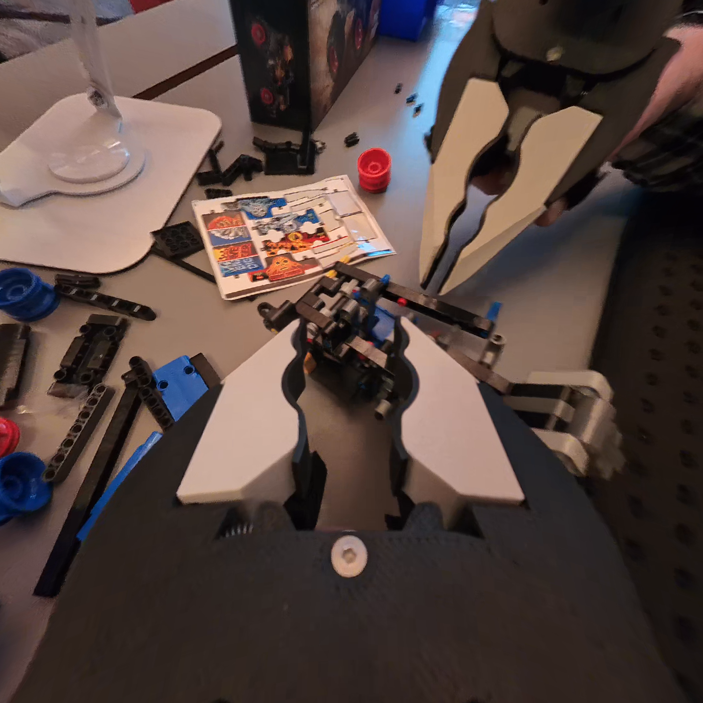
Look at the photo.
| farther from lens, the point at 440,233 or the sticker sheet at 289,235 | sticker sheet at 289,235 |
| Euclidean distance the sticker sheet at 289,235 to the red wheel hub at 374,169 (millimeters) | 105 |
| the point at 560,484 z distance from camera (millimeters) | 64 |
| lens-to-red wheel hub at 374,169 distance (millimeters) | 275 |
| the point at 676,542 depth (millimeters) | 151 |
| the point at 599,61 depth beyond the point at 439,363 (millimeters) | 28 |
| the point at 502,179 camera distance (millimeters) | 196 |
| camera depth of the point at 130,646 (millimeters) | 40 |
